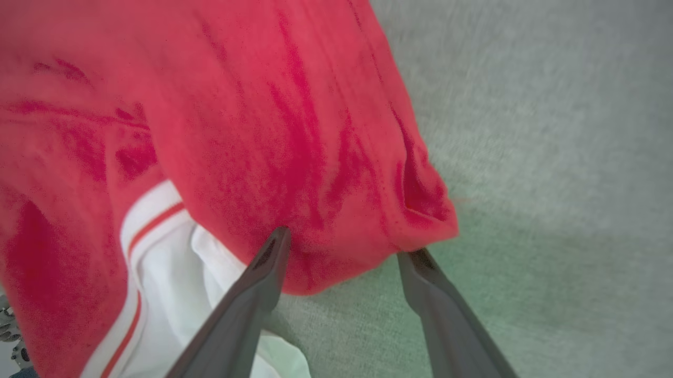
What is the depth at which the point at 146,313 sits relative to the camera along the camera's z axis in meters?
0.12

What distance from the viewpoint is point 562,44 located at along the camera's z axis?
0.314 feet

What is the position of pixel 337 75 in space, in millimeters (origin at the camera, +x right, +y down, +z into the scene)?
(1, -42, 96)

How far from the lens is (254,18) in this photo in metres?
0.10

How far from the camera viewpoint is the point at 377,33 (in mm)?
98

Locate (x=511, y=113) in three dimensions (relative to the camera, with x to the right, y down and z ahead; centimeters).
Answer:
(6.7, -2.9, 9.8)

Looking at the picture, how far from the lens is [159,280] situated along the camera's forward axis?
11.4 cm

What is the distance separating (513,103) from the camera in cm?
9.8

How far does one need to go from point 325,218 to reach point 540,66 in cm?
10.1

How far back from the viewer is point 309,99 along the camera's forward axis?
98 mm

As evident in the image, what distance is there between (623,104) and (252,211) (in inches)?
5.85

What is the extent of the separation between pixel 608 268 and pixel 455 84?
0.306 ft

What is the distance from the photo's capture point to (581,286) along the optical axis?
99 millimetres

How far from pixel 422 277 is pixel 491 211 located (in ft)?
0.15

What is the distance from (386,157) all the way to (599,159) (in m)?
0.08

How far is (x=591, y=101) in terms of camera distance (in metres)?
0.10

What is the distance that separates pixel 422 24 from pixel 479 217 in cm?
7.9

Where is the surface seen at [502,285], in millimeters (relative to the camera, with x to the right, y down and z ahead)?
(67, 39, 103)

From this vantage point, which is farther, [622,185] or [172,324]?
[172,324]
